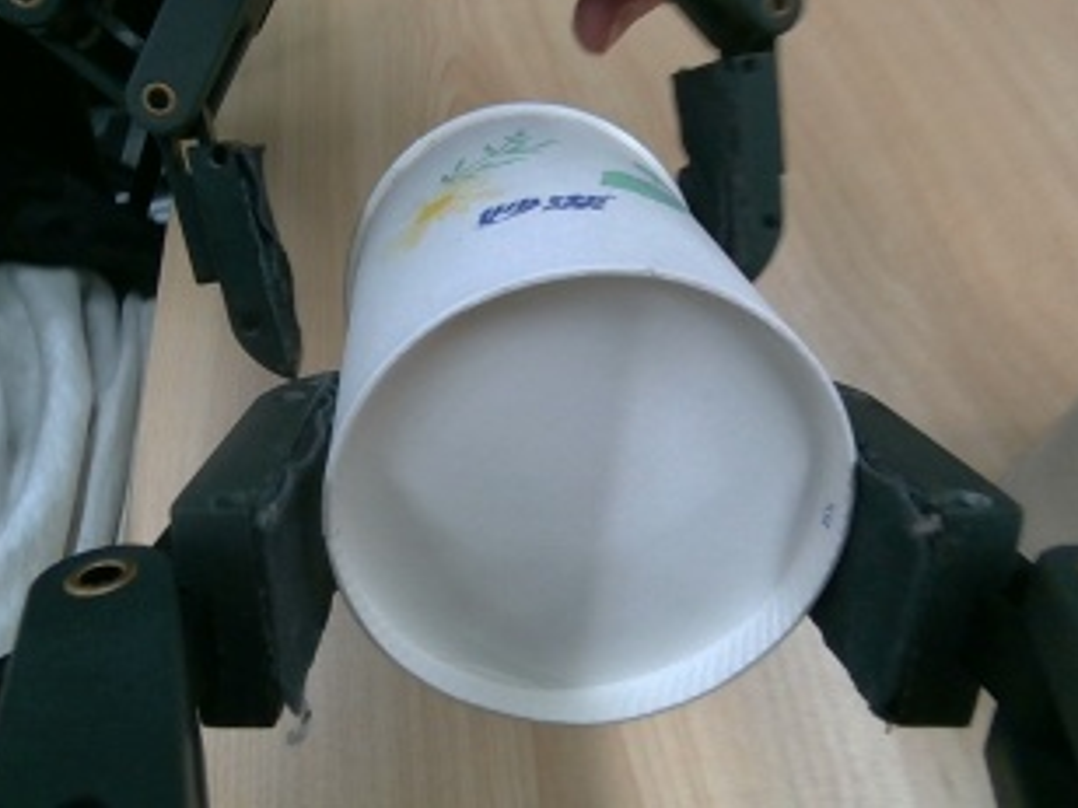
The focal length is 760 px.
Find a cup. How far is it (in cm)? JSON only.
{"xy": [586, 498], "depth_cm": 7.8}
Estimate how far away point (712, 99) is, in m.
0.139
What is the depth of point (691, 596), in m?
0.082
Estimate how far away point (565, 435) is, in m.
0.076
